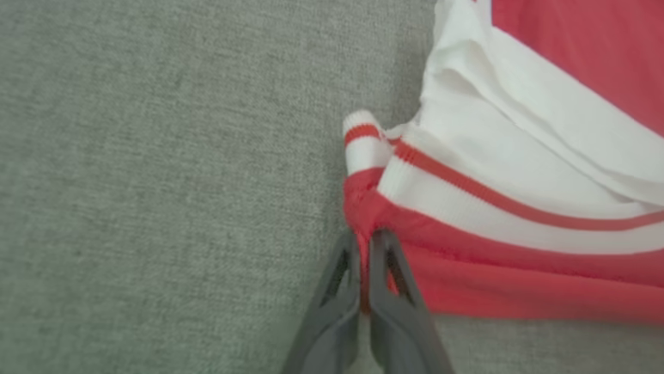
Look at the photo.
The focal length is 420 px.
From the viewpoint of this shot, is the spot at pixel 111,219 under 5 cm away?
No
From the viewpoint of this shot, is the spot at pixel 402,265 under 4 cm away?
No
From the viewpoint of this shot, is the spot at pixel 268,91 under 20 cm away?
Yes
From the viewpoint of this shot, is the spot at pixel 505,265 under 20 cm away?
Yes
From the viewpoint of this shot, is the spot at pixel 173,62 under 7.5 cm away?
No
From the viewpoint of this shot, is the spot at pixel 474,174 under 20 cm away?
Yes
